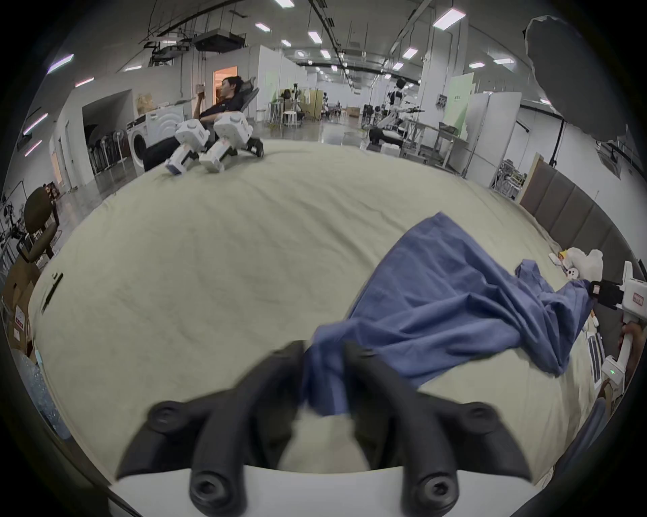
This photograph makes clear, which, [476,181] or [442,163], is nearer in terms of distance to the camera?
[476,181]

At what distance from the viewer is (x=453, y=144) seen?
2.824 meters

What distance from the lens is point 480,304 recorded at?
19.3 centimetres

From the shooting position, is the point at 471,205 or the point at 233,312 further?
the point at 471,205

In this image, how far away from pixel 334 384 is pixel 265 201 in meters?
0.323

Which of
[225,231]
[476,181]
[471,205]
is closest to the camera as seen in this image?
[225,231]

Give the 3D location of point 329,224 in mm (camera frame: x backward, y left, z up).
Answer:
(-306, -9, 56)

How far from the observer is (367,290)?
0.215 m

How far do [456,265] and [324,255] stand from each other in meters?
0.214

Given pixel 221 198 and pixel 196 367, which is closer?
pixel 196 367

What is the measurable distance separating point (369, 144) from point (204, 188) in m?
3.811

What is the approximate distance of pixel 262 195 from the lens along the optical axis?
361 millimetres

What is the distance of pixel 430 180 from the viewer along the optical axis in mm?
591

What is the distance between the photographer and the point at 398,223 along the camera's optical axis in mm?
336

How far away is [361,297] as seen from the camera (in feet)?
0.682

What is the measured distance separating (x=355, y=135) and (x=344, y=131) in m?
0.468

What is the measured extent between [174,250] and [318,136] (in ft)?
14.123

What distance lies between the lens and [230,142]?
491mm

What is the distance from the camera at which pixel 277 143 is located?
0.753 m

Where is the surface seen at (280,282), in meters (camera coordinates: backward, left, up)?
(-0.215, 0.050, -0.027)

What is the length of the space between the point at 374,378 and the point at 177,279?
0.805ft

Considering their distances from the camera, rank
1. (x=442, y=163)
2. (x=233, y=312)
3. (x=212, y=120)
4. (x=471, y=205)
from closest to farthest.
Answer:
(x=233, y=312), (x=471, y=205), (x=212, y=120), (x=442, y=163)

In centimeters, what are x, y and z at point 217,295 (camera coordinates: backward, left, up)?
(-19.1, 11.9, -4.1)
